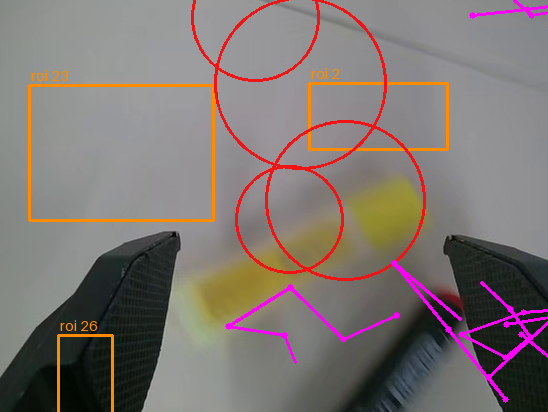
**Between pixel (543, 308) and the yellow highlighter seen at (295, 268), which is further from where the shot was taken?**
the yellow highlighter seen at (295, 268)

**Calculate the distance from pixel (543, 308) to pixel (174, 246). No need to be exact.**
0.08 m

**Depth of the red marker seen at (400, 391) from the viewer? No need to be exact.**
0.13 m

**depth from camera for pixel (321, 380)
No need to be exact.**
0.15 m

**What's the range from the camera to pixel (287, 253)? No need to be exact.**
0.15 m

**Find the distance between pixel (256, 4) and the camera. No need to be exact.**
0.21 m

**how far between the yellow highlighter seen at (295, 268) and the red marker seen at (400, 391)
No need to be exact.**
0.06 m

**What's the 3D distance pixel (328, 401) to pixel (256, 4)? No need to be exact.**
0.19 m

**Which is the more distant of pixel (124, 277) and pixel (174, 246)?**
pixel (174, 246)

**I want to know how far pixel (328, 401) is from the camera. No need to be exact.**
0.14 m

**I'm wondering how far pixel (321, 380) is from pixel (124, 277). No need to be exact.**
0.10 m

